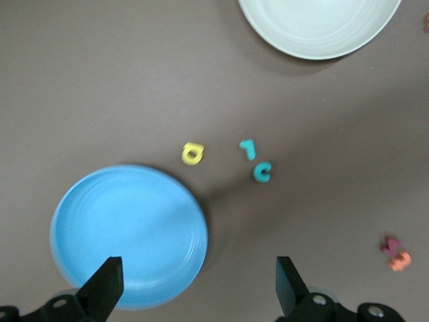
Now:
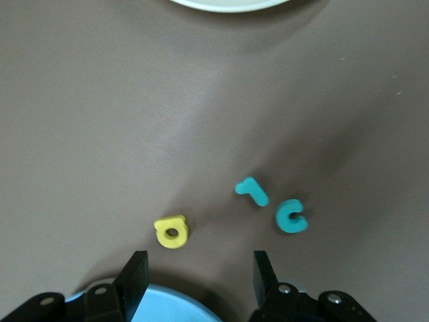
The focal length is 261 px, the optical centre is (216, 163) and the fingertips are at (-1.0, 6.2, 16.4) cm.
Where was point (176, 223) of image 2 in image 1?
[197, 149]
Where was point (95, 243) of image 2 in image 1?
[139, 142]
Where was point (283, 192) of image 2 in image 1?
[264, 156]
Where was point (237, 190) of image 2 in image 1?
[240, 144]
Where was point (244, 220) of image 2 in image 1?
[236, 163]
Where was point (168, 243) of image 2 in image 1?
[186, 160]
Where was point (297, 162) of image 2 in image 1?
[279, 143]
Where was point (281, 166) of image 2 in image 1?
[269, 141]
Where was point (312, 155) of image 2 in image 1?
[287, 143]
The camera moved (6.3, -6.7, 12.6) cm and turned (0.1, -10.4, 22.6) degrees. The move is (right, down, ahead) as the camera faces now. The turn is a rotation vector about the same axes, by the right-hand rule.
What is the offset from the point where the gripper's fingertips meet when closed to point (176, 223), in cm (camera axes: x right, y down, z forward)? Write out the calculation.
In image 1: (197, 149)
Lens distortion: small
Without the rotation = (197, 149) rotated by (-0.1, 10.4, -22.6) degrees = (239, 149)
Disparity in y = 149 - 223 = -74 px
Pixels from centre = 149 - 163 = -14 px
Depth = (focal length × move down - pixels from centre × move ahead) / disparity = (261 × (-6.7) - (-14) × 12.6) / (-74) = (-1748.7 - (-176.4)) / (-74) = -1572.3 / (-74) = 21.2 cm
Right of the camera = (x - centre x) × depth / focal length = (176 - 216) × 21.2 / 261 = -3.2 cm
Down from the camera = (y - centre y) × depth / focal length = (223 - 163) × 21.2 / 261 = 4.9 cm
From the fingertips = (right, down, depth) - fingertips = (-3.2, 4.9, 21.2) - (-1.0, 6.2, 16.4) = (-2.2, -1.3, 4.8) cm
Would closing now pinch that exact spot? no
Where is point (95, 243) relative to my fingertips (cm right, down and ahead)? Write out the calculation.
In image 1: (139, 142)
Lens distortion: small
Without the rotation = (139, 142) rotated by (-0.1, 10.4, -22.6) degrees = (185, 164)
Disparity in x = 185 - 95 = 90 px
Pixels from centre = 185 - 216 = -31 px
Depth = (focal length × move right - pixels from centre × move ahead) / disparity = (261 × 6.3 - (-31) × 12.6) / 90 = (1644.3 - (-390.6)) / 90 = 2034.9 / 90 = 22.6 cm
Right of the camera = (x - centre x) × depth / focal length = (95 - 216) × 22.6 / 261 = -10.5 cm
Down from the camera = (y - centre y) × depth / focal length = (243 - 163) × 22.6 / 261 = 6.9 cm
From the fingertips = (right, down, depth) - fingertips = (-10.5, 6.9, 22.6) - (-1.0, 6.2, 16.4) = (-9.5, 0.7, 6.2) cm
Would closing now pinch that exact spot? no
